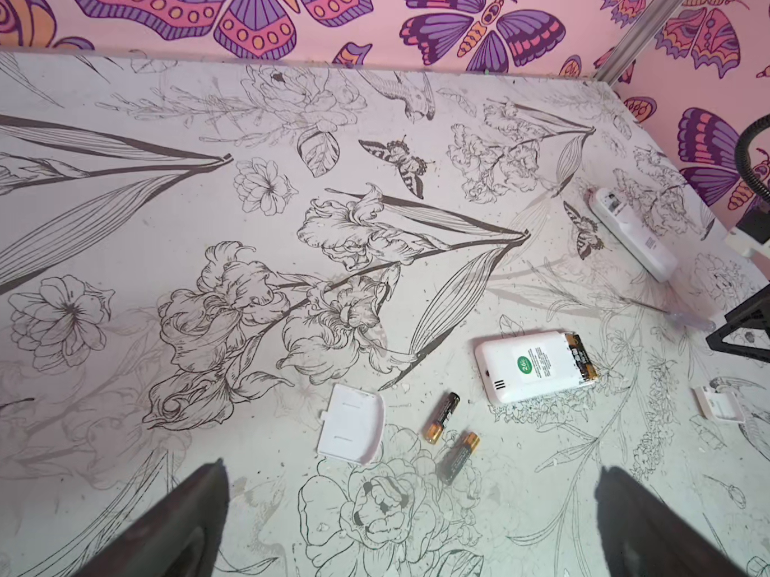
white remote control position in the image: (528, 367)
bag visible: False
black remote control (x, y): Can't see any black remote control
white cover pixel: (351, 423)
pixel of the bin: Not in frame
